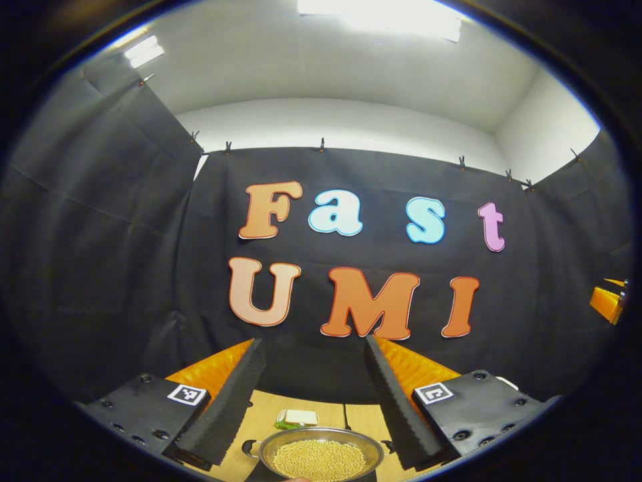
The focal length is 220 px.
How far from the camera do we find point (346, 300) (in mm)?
810

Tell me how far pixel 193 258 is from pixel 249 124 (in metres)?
2.423

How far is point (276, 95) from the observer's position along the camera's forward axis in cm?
241.4

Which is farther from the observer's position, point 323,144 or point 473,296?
point 323,144

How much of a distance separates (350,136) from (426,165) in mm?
1470

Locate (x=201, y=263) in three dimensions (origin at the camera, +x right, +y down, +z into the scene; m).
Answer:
(-0.571, 0.122, 0.907)

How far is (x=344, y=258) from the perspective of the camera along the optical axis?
0.874 metres

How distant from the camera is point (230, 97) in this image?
2383 millimetres

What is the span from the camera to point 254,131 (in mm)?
2339

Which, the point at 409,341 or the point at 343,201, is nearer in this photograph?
the point at 409,341

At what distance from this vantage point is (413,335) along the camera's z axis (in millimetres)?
728

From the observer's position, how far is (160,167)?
0.793 meters

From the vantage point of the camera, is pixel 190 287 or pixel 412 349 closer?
pixel 412 349

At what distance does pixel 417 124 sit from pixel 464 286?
2.416 meters

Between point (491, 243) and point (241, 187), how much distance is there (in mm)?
1367

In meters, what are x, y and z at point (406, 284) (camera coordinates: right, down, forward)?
(0.349, 0.197, 0.807)

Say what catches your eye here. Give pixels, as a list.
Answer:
- steel pot [320, 456]
- wooden table [263, 408]
- small black loop handle [249, 447]

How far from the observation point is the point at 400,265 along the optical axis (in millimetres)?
839
